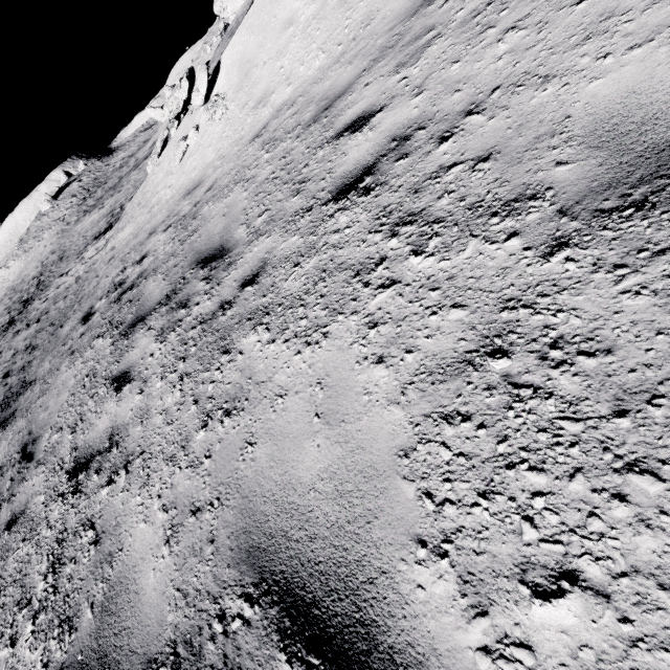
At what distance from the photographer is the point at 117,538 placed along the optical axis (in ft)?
8.59

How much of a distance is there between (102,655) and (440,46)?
18.2 feet

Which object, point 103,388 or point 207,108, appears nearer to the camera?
point 103,388

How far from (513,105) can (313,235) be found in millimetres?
1740

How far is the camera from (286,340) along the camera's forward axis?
257 cm

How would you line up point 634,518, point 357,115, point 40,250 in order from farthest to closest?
point 40,250 → point 357,115 → point 634,518

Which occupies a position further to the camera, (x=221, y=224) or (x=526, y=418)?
(x=221, y=224)

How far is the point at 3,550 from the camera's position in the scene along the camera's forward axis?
3736mm

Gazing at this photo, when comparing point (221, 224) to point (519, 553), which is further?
point (221, 224)

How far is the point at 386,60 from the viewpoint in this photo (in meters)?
3.94

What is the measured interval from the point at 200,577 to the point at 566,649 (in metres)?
1.83

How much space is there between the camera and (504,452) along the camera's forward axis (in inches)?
52.0

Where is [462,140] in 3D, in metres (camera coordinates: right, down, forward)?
(0.91, -1.39, 2.40)

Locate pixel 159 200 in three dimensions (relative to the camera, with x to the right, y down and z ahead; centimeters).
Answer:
(-524, -402, 1002)

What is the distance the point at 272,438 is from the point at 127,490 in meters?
1.70

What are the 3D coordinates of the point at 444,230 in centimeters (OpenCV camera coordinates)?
(68, -65, 209)

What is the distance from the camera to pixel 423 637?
3.95ft

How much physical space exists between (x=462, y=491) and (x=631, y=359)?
2.60ft

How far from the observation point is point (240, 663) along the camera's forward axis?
1.57 meters

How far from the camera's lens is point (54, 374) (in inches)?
260

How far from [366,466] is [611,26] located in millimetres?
2959

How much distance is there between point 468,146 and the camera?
2330 millimetres

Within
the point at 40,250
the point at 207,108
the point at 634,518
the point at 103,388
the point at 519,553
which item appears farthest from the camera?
the point at 40,250
